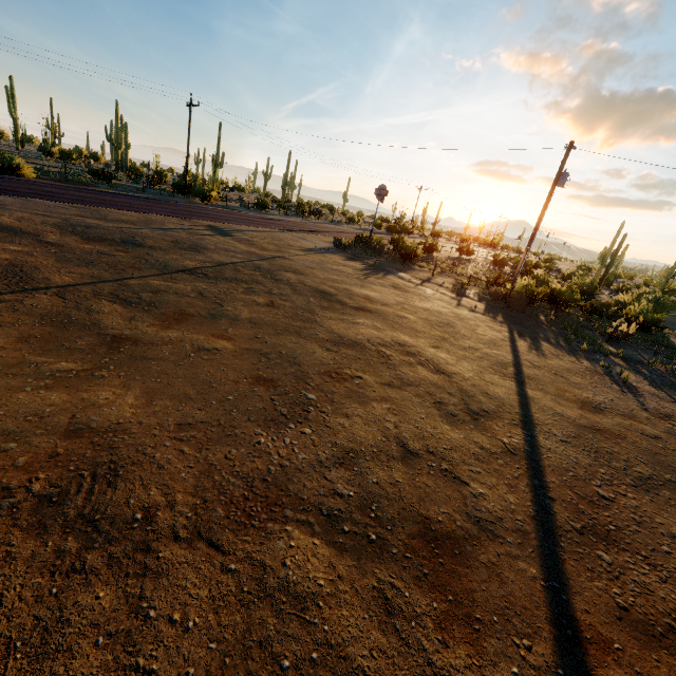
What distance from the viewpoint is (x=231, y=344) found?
7273 millimetres

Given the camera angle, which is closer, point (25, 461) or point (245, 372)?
point (25, 461)

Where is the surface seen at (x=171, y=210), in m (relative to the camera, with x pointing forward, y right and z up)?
(21.48, -10.57, 8.09)

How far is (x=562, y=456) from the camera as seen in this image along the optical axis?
6051 mm

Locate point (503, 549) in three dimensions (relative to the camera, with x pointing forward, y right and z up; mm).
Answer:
(3982, 1948, -2495)

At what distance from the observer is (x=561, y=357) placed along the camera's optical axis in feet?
38.8

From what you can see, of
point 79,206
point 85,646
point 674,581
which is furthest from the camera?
point 79,206

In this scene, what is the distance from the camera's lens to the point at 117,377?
5.41m

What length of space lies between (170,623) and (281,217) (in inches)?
1486

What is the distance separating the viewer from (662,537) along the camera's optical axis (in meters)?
4.76

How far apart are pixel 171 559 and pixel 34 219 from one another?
14.8m

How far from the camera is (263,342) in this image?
25.2 ft

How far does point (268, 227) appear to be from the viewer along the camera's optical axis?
24562mm

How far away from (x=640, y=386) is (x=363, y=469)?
11273mm

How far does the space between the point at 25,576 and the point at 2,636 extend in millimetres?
427

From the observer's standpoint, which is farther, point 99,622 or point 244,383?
point 244,383

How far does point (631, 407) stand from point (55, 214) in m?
21.0

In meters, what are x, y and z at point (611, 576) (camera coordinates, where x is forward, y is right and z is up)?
(3.98, 3.22, -2.81)

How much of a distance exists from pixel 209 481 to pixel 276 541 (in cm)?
108

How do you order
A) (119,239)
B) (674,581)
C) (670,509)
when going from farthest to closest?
(119,239)
(670,509)
(674,581)

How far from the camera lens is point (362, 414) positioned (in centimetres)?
589

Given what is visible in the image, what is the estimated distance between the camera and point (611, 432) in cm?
740
